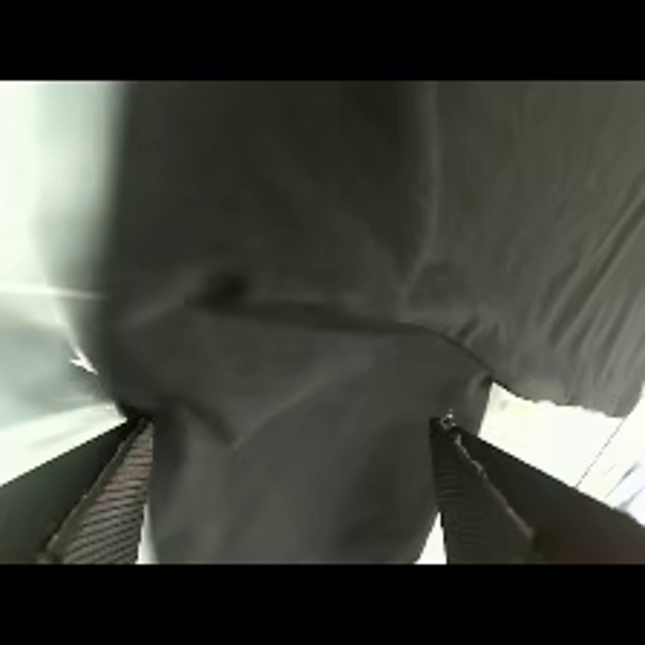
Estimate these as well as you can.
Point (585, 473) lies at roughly 69.5 cm from the camera.
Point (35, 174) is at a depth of 12.8 cm.
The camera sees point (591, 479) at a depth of 74.4 cm.
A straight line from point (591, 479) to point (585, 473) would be 5.8 cm long.
